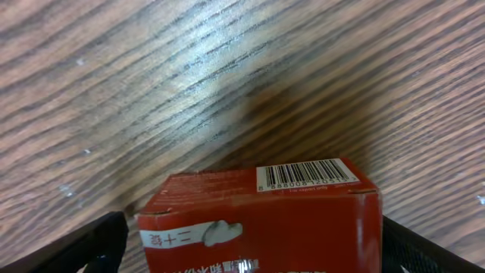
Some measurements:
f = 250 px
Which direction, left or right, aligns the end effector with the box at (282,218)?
Easy: right.
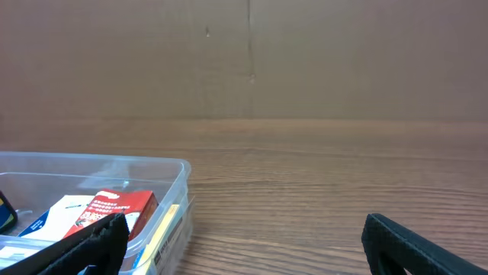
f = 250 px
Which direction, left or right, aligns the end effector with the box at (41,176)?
Easy: left.
